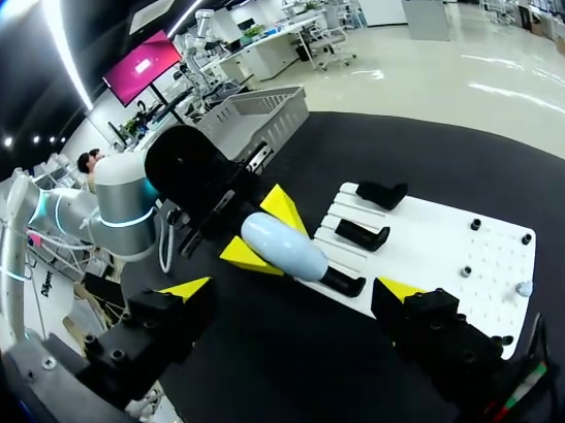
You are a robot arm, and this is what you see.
measured depth of the case (metres) ... 0.12
the case actual length (metres) ... 0.06
